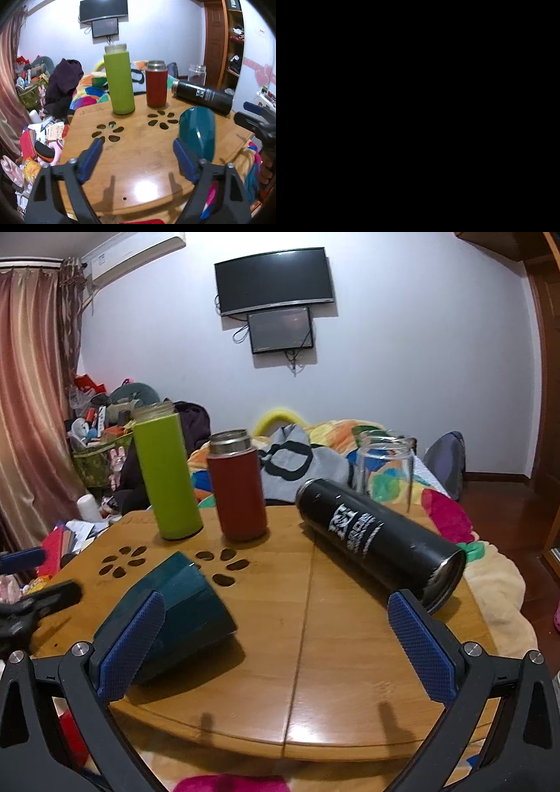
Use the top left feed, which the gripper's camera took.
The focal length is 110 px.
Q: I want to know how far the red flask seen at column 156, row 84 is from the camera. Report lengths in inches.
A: 10.4 inches.
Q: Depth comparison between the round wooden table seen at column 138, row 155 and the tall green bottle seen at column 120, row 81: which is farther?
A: The tall green bottle.
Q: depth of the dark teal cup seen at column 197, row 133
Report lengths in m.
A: 0.128 meters.
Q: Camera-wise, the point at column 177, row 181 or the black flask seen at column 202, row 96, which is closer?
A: The point at column 177, row 181.
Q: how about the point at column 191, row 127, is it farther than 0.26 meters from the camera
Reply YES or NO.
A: NO.
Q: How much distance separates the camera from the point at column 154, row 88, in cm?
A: 27.1 centimeters.
